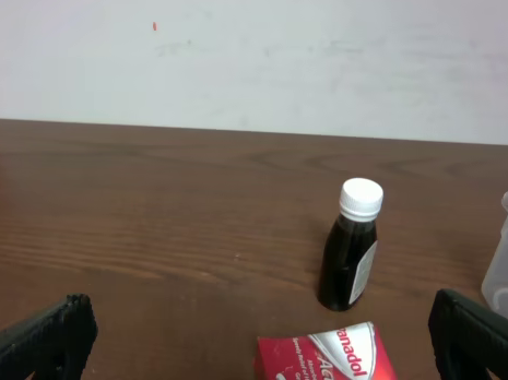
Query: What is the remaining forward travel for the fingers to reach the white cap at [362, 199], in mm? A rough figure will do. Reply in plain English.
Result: For the fingertips to be even with the white cap at [362, 199], the arm must advance 152 mm.
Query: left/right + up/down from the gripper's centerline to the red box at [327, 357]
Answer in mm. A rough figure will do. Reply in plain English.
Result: The sideways and vertical offset from the gripper's axis to the red box at [327, 357] is 48 mm to the right and 128 mm down.
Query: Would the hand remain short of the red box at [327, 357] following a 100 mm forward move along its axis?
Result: No.
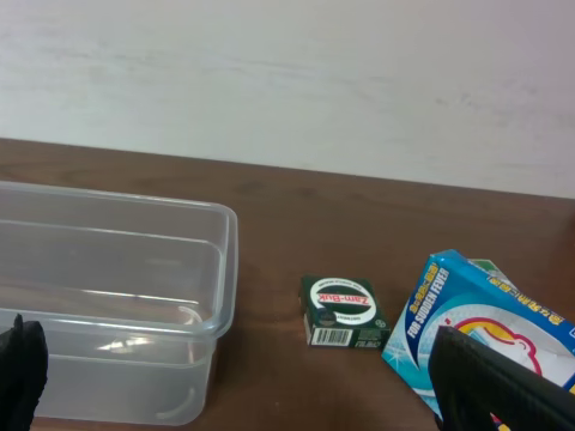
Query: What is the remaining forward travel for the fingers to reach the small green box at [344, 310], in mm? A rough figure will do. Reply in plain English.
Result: For the fingertips to be even with the small green box at [344, 310], the arm must advance 187 mm.
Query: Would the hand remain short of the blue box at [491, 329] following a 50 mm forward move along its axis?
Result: Yes.
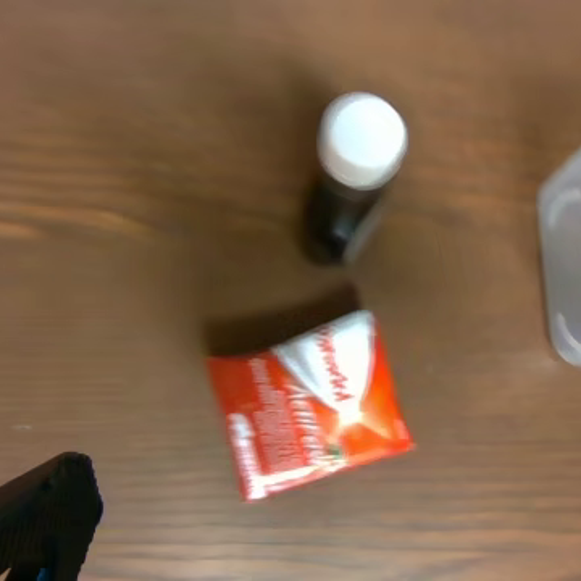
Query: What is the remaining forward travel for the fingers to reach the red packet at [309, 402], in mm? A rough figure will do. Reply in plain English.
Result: For the fingertips to be even with the red packet at [309, 402], the arm must advance 126 mm.
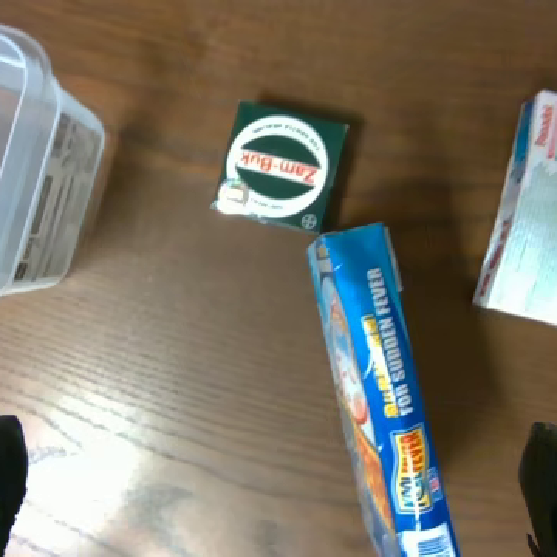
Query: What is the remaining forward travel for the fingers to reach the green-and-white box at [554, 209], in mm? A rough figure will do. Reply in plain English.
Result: For the fingertips to be even with the green-and-white box at [554, 209], the arm must advance 182 mm.
